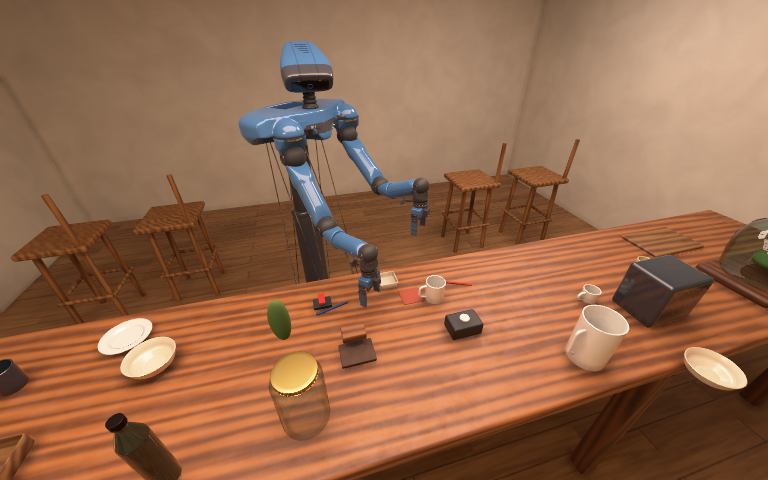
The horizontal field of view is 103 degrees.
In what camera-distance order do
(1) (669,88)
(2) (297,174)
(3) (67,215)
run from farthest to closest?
(3) (67,215)
(1) (669,88)
(2) (297,174)

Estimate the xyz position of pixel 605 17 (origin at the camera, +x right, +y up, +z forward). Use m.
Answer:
(2.331, 2.342, 3.223)

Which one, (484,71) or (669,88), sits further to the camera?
(484,71)

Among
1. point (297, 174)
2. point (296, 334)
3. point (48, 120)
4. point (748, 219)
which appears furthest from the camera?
point (48, 120)

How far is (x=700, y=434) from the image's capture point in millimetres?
1784

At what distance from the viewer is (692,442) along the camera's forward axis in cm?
174.9

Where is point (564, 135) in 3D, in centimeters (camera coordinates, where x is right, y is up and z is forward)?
(232.6, 134.7, 394.6)

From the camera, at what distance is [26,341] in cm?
122.8

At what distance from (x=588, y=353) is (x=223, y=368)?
1.300 metres

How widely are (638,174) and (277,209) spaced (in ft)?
13.816

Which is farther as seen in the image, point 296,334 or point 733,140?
point 733,140

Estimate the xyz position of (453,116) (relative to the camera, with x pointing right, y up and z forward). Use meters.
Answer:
(0.998, 1.774, 4.398)

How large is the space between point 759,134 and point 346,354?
3.371 m

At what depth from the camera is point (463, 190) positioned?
2.867 m

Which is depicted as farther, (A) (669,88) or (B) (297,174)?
(A) (669,88)

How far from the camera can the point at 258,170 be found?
4072mm

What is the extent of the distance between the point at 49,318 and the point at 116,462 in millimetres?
2664

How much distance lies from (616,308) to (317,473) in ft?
4.441

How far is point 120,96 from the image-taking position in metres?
3.285

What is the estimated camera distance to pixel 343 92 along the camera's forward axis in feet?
12.622

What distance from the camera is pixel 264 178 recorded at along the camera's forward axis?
4.148 m

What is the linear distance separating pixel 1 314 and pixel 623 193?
19.758ft

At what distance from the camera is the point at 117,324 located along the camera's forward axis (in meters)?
1.298
